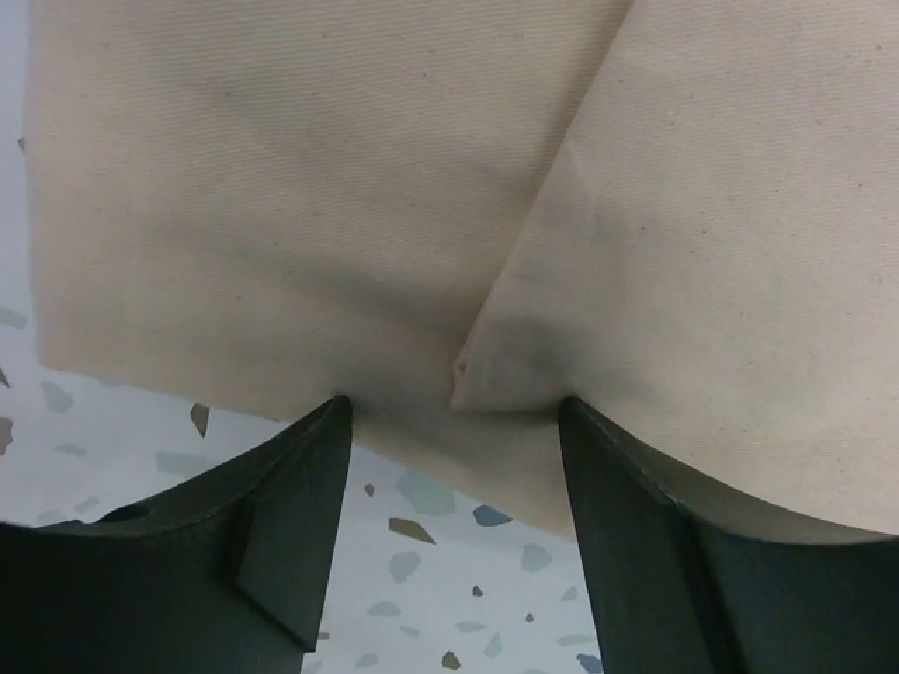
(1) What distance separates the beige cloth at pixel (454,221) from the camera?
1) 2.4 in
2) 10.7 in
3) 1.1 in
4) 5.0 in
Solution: 4
